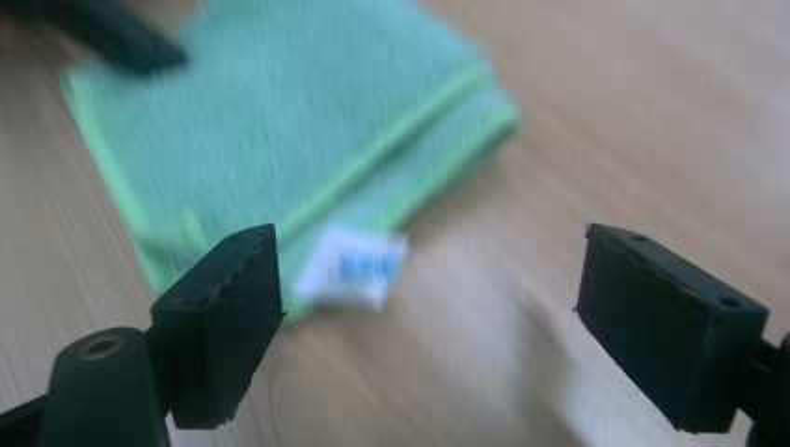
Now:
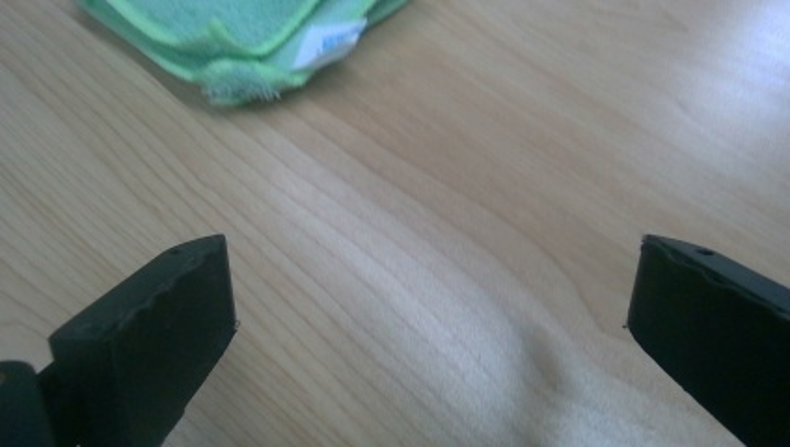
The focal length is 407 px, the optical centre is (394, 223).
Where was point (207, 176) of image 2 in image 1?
[480, 220]
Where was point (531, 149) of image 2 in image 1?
out of view
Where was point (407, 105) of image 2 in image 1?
[701, 157]
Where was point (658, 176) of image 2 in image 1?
out of view
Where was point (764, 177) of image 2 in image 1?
out of view
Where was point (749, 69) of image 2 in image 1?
out of view
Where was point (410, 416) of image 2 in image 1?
out of view
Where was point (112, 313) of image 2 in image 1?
on the gripper
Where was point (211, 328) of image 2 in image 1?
on the gripper
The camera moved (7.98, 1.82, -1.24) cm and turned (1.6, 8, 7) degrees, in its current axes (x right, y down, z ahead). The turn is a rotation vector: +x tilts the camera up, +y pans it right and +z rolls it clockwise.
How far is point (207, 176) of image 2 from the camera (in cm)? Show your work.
Same point in image 1: (480, 220)
Lens distortion: small
With the camera's turn undone = (480, 220) rotated by (-1.6, -8, -7) degrees = (422, 224)
Disparity in x = 422 - 207 = 215 px
Pixels from centre = 422 - 394 = 28 px
Depth = (focal length × move right - pixels from centre × move ahead) / disparity = (407 × 7.98 - 28 × (-1.24)) / 215 = (3247.86 - (-34.72)) / 215 = 3282.58 / 215 = 15.3 cm
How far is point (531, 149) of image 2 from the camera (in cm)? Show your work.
Same point in image 1: out of view, so can't triangulate
Depth ≈ 15.9 cm
